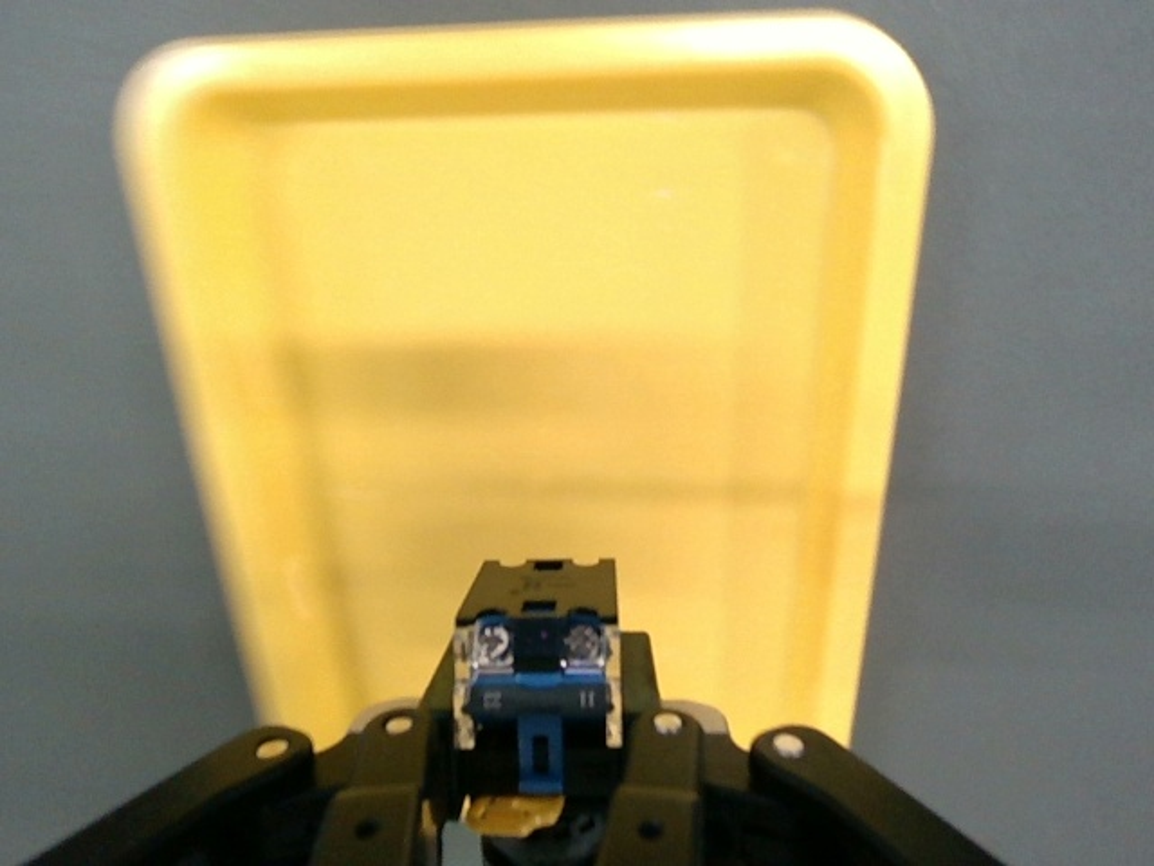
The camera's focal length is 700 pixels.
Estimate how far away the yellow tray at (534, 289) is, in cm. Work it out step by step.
Physical span ~ 26.5 cm
Opposite edges: (176, 379), (899, 376)
Span in pixels = sqrt((899 - 176)**2 + (379 - 376)**2) = 723 px
Distance from the camera = focal length * physical span / span in pixels = 700 * 26.5 / 723 = 25.7 cm
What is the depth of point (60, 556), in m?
0.343
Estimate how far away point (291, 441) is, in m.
0.298
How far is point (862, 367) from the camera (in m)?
0.243
